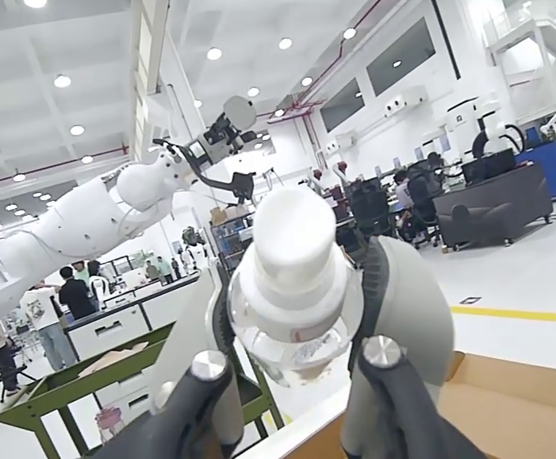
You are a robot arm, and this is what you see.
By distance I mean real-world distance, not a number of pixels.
How far is the point at <74, 164> away from the point at <367, 361>?

25.2ft.

Is the point at <466, 140> more than 5ft from where the picture was taken? (Y/N)

Y.

Seen from the camera, which is farther off, the point at <507, 21> or the point at <391, 72>?

The point at <391, 72>.

camera distance: the point at <319, 27> less than the point at <367, 361>? (Y/N)

N.

Which of the point at <74, 164> and the point at <129, 61> is the camera farther from?

The point at <74, 164>.

need distance the point at <319, 27> to the point at <466, 140>

10.2ft.

If you stretched a string from the point at <391, 72> straight to the point at <507, 21>, how long would it be?

6.0ft.

